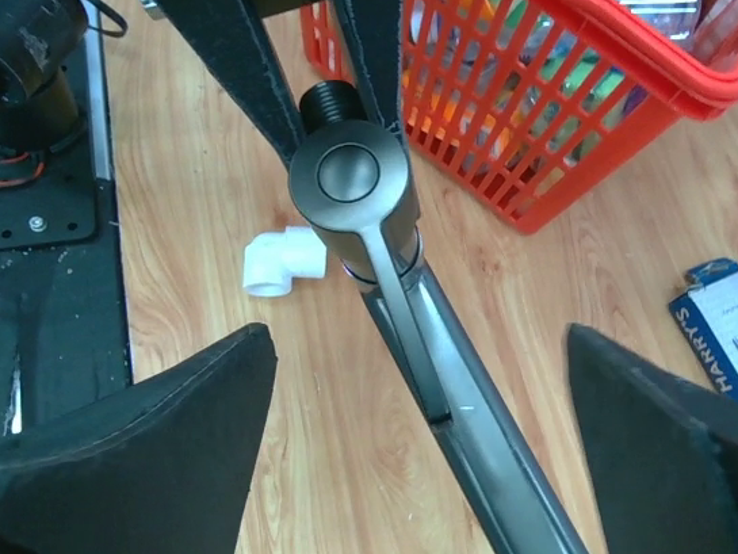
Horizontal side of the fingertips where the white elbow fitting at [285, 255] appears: left
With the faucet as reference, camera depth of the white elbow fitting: farther.
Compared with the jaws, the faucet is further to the left in the image.
